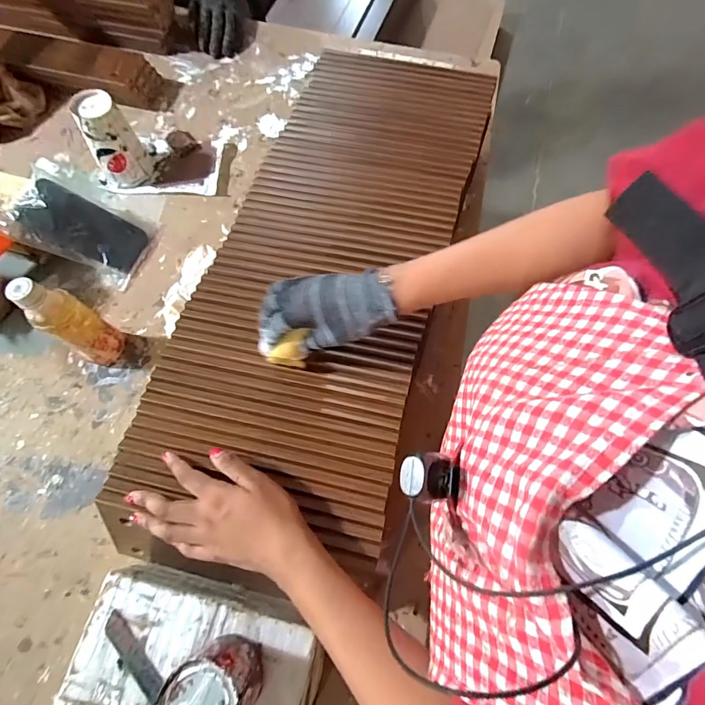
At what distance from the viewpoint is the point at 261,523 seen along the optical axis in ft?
1.19

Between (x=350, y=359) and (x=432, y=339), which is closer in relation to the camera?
(x=350, y=359)

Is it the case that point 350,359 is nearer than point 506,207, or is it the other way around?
point 350,359

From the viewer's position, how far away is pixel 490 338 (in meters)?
0.26

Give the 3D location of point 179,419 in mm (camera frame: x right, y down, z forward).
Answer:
(-196, 76, 454)

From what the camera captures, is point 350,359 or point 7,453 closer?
point 350,359

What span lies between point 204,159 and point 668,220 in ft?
2.45

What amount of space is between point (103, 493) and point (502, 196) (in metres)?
2.04

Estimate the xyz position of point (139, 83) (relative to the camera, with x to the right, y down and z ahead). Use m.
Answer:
(-0.408, -0.515, 0.769)

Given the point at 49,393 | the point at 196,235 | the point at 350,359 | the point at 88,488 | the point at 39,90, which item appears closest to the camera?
the point at 350,359

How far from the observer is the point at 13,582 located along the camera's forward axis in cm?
48.3

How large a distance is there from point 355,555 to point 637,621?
299mm

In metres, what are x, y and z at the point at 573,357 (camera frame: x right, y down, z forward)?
(0.112, 0.003, 0.205)

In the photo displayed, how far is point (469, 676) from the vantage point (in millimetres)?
194

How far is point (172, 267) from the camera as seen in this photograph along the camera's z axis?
66.2 cm

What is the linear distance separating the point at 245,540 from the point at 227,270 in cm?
33.5

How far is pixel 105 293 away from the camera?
0.65 m

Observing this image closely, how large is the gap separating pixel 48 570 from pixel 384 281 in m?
0.54

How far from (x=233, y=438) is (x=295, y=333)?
136mm

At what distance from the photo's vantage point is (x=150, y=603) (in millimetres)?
394

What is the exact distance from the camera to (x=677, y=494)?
0.518 ft

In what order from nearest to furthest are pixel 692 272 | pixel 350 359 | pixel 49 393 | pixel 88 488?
pixel 692 272 → pixel 350 359 → pixel 88 488 → pixel 49 393

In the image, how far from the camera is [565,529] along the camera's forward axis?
164mm
